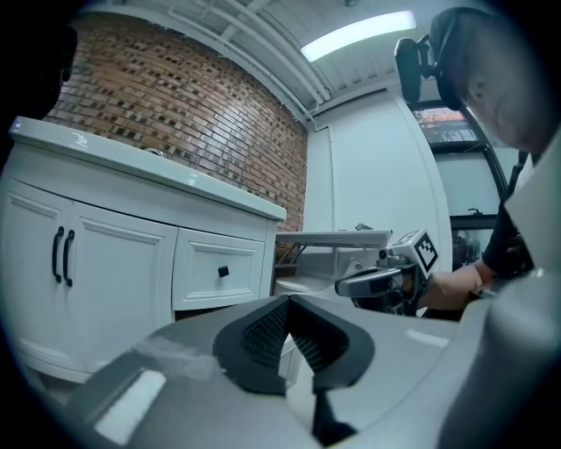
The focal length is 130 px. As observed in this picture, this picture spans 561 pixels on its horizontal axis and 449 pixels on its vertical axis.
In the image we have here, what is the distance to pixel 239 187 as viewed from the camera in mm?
912

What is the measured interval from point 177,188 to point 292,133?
1.54 metres

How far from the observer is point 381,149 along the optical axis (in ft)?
3.25

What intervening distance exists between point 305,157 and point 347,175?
2.031ft

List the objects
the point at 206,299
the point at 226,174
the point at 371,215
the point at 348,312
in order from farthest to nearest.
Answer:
the point at 371,215, the point at 226,174, the point at 206,299, the point at 348,312

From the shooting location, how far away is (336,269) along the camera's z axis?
1066 millimetres

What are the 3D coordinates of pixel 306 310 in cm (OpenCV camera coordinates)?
(1.7, 6.0, 8.3)

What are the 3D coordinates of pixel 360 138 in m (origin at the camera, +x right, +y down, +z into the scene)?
(0.839, -0.927, 1.143)

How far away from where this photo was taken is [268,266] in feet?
1.61

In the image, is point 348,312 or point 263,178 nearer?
point 348,312

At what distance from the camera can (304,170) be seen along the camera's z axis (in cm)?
150.7

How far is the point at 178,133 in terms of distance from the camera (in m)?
0.59

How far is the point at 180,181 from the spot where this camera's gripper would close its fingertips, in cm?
33.7

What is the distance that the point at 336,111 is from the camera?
1395 mm

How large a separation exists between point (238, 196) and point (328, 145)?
1.50 m

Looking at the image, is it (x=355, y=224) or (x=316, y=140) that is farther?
(x=316, y=140)

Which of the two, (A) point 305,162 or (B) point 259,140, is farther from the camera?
(A) point 305,162

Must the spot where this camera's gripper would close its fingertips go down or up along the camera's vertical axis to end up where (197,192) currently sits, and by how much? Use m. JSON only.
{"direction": "up", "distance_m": 0.142}

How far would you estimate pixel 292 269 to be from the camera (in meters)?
1.16

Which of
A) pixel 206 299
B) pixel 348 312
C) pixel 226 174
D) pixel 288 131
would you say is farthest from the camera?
pixel 288 131

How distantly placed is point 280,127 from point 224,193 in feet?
4.39

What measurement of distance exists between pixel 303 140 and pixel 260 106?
0.70m

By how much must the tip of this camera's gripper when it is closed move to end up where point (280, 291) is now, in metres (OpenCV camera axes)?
(-0.015, 0.363, 0.673)

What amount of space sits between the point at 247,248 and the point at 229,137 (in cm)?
88.8

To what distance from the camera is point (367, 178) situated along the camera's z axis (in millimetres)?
1054

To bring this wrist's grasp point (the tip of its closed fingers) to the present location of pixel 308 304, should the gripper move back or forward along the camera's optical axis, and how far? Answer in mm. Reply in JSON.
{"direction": "back", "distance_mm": 20}

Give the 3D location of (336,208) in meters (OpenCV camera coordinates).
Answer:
(0.513, -0.165, 1.197)
